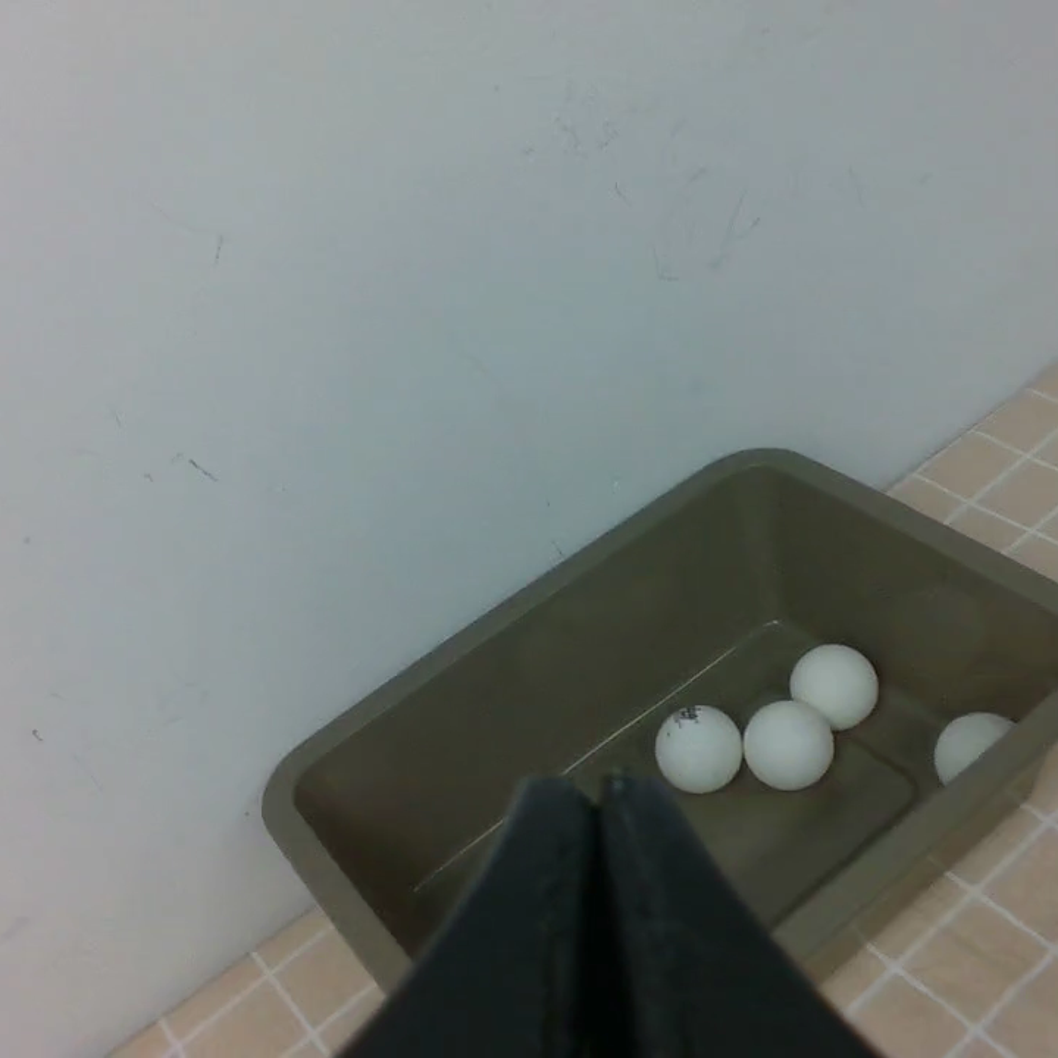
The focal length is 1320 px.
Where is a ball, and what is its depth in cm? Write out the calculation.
Location: (786, 732)
Edge pixels: (744, 745), (832, 745)
Apparent size = 832 − 744 = 88 px
Physical size ≈ 3.9 cm
Distance from the camera = focal length × physical size / apparent size = 1320 × 3.9 / 88 = 58.5 cm
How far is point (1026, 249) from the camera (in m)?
0.710
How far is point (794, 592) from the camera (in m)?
0.680
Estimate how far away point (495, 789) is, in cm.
62.1
